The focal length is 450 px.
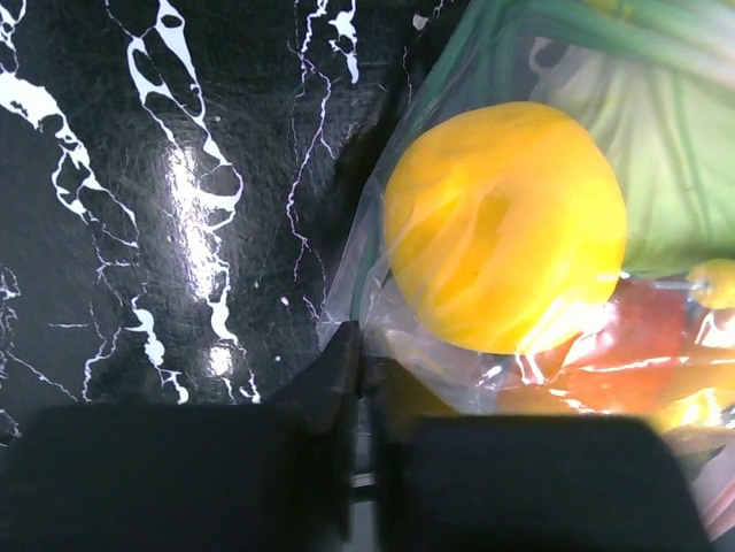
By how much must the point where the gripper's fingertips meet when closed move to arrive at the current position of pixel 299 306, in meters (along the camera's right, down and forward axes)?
(-0.031, -0.007, 0.062)

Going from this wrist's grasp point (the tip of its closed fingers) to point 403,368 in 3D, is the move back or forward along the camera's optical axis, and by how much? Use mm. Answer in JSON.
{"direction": "back", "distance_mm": 46}

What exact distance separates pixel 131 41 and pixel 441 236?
0.14m

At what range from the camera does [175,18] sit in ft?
0.56

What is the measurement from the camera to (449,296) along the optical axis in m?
0.15

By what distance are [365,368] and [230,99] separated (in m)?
0.13

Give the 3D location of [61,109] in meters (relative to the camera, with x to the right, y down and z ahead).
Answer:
(-0.120, -0.066, 0.173)

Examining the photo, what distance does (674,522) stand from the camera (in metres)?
0.03

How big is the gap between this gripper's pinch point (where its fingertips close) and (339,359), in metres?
0.04

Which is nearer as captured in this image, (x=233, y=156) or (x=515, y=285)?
(x=515, y=285)

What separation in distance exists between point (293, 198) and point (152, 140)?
0.06 metres

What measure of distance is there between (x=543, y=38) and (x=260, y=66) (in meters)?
0.11

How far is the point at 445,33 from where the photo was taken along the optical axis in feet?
0.61

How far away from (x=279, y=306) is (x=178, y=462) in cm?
18.1

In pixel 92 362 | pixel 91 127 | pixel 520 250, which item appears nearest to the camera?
pixel 520 250

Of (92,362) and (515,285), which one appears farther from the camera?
(92,362)

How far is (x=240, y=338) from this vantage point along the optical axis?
0.21 meters

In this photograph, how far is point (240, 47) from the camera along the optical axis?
0.18 meters

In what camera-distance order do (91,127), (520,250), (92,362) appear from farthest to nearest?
(92,362), (91,127), (520,250)

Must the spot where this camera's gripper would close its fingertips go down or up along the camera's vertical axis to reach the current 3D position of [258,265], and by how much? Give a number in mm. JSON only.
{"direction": "up", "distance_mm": 26}

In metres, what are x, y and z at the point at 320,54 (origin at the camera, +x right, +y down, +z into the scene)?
(-0.020, -0.091, 0.181)

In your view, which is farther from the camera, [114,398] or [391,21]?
[114,398]

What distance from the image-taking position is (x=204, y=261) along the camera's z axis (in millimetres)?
199

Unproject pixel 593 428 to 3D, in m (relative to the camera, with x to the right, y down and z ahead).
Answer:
(0.017, 0.011, 0.033)

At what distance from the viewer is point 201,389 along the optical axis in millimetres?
217

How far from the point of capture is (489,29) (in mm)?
182

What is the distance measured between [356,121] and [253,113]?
4.3 centimetres
